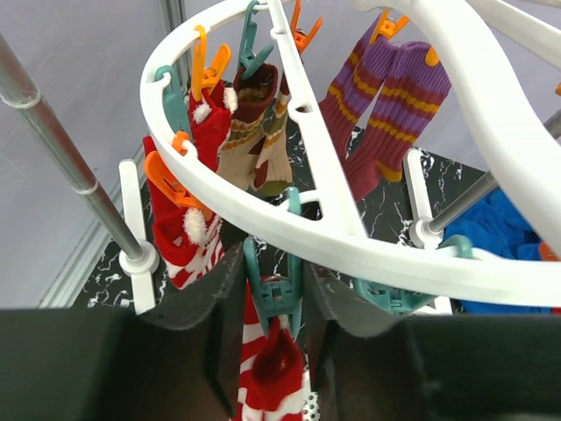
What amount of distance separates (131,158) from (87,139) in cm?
13.7

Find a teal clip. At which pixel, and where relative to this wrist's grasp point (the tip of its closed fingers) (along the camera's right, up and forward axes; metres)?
[277, 289], offset (0.000, -0.012, -0.009)

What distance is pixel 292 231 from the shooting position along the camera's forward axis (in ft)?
0.379

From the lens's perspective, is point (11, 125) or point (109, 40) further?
point (109, 40)

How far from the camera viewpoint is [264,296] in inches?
5.59

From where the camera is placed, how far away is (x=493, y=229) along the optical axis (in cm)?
66.2

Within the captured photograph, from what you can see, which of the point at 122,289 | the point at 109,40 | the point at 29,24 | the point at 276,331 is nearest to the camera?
the point at 276,331

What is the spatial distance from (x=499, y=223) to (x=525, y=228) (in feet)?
0.167

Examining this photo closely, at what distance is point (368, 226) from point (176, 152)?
54.6 cm

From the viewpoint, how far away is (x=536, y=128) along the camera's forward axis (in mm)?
136

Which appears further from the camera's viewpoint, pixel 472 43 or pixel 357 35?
pixel 357 35

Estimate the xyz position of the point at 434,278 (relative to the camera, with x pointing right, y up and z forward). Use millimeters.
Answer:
(47, -20, 105)

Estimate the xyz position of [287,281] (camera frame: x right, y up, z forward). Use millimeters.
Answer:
(2, -28, 142)

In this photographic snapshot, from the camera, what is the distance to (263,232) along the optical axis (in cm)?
12.2

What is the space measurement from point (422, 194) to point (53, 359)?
71.5 centimetres

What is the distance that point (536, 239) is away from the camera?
2.138 ft

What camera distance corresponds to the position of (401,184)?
2.306ft

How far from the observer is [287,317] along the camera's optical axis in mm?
147
